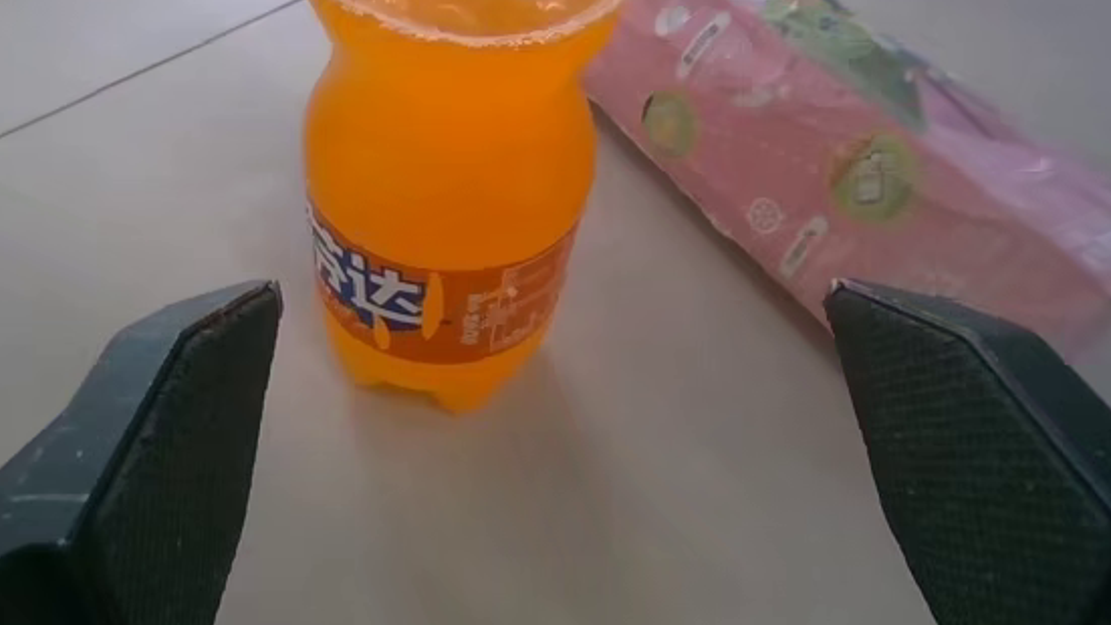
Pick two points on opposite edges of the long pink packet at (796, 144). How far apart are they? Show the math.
True size ≈ 6.9 cm
Endpoints: (731, 236), (875, 34)
Size in the image = √((875 − 731)² + (236 − 34)²) = 248 px
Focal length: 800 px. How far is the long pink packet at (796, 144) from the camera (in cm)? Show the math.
Depth = focal length × true size ÷ size in the image = 800 × 6.9 ÷ 248 = 22.3 cm
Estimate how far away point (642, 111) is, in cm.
25.5
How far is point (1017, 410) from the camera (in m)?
0.07
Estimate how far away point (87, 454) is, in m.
0.06
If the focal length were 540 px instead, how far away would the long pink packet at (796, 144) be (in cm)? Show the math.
Depth = focal length × true size ÷ size in the image = 540 × 6.9 ÷ 248 = 15.0 cm
